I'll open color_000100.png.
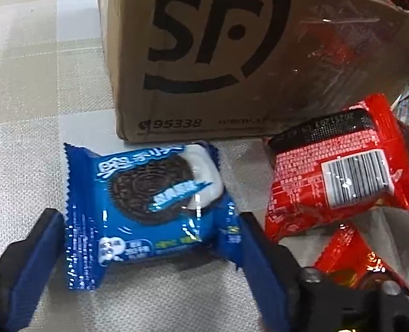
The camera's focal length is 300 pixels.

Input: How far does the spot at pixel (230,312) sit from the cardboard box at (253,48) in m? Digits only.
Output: 0.117
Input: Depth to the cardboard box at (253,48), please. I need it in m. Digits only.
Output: 0.119
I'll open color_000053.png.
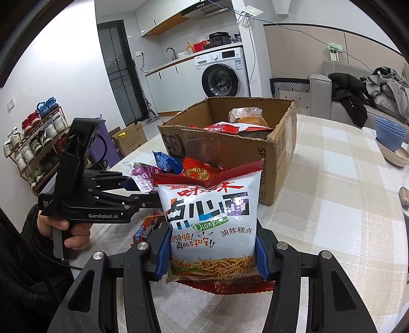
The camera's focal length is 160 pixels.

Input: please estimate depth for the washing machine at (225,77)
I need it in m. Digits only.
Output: 1.766
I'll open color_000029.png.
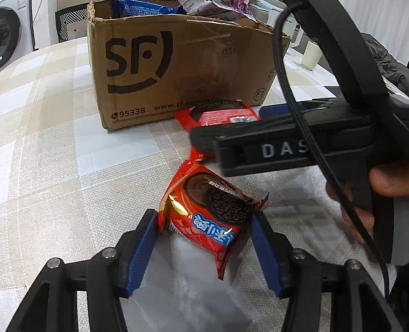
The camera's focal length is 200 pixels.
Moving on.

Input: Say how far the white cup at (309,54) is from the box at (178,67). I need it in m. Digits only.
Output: 0.999
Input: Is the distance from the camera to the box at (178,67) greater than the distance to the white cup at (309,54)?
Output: No.
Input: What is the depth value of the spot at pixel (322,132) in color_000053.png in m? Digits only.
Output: 0.375
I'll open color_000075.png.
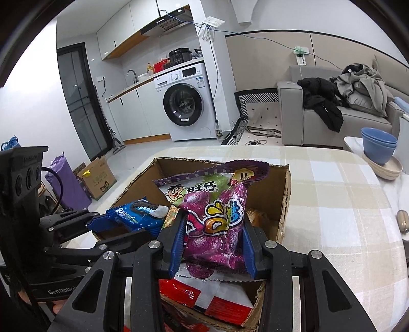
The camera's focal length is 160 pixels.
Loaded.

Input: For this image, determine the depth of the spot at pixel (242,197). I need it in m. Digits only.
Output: 0.113
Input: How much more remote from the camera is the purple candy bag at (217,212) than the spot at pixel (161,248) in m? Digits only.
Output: 0.040
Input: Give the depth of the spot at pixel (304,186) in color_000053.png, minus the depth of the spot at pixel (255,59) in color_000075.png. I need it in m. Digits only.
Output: -1.372
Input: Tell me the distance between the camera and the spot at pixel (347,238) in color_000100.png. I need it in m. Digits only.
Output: 0.142
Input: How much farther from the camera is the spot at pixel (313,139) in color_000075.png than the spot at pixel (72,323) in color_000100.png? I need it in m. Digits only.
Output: 1.163
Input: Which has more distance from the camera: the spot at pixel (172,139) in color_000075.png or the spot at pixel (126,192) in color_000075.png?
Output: spot at pixel (172,139) in color_000075.png
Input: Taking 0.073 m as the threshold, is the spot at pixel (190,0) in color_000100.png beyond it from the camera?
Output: Yes.
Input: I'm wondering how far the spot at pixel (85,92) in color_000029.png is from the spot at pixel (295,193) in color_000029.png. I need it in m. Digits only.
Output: 0.291
